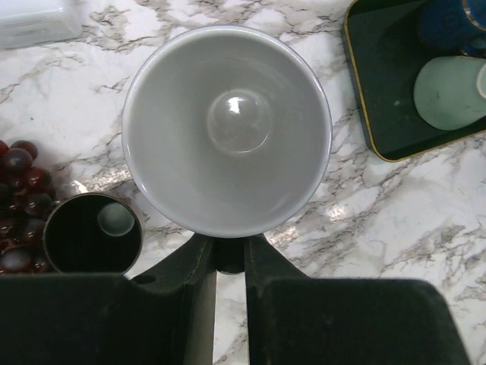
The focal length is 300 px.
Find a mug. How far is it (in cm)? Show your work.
Position in the image: (449, 91)
Edges: (449, 56), (449, 129)
Apparent size = 129 - 56 = 73 px
True size: about 8.3 cm
Depth = focal length * true size / apparent size = 300 * 8.3 / 73 = 34.1 cm
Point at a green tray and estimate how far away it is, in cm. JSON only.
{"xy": [387, 56], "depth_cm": 34.6}
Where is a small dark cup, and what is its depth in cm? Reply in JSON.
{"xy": [78, 246], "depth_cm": 24.0}
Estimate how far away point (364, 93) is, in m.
0.343
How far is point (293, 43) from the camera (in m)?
0.324
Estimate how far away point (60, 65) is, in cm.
27.5
